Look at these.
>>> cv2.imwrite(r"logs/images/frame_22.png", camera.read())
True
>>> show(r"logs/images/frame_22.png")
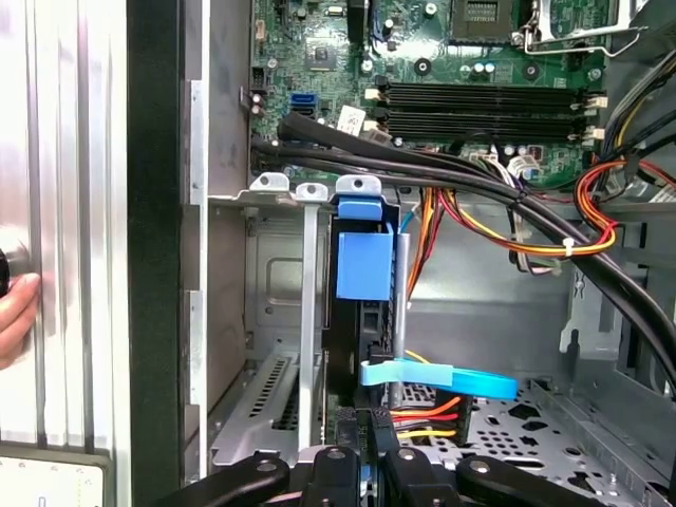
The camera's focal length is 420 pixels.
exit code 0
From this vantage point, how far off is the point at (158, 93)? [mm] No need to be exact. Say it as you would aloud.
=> One hundred forty-three millimetres.
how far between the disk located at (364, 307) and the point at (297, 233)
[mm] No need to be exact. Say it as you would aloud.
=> One hundred fifty-seven millimetres.
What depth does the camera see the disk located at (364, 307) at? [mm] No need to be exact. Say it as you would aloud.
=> One hundred seventy millimetres.
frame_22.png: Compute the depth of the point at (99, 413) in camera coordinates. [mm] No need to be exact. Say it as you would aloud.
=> Three hundred forty-one millimetres.
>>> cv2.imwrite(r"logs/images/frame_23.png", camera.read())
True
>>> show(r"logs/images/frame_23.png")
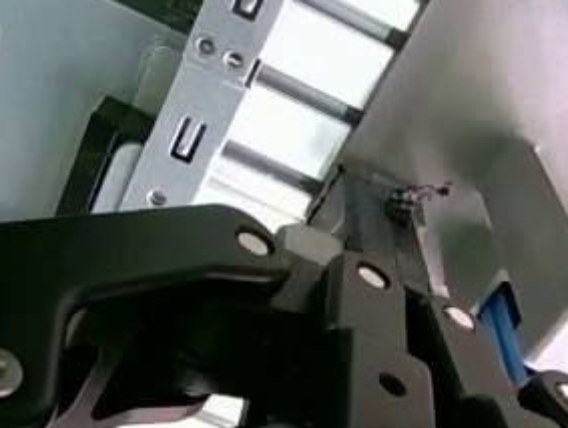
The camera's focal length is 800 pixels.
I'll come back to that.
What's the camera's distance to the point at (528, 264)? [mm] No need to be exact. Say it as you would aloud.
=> Two hundred eighty-six millimetres.
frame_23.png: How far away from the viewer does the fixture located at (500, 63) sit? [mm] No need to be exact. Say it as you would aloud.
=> Three hundred forty-seven millimetres.
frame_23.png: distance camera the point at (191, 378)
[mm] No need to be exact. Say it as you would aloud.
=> One hundred ten millimetres.
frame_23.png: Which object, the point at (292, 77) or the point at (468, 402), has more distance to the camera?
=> The point at (292, 77).
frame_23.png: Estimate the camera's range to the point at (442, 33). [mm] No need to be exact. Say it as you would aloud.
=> Three hundred forty-three millimetres.
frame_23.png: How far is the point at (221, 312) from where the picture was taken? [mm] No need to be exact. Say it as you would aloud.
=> One hundred nine millimetres.
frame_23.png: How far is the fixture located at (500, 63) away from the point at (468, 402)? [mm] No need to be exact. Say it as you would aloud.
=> Two hundred sixty-eight millimetres.
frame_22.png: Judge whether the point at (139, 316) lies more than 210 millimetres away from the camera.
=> No.
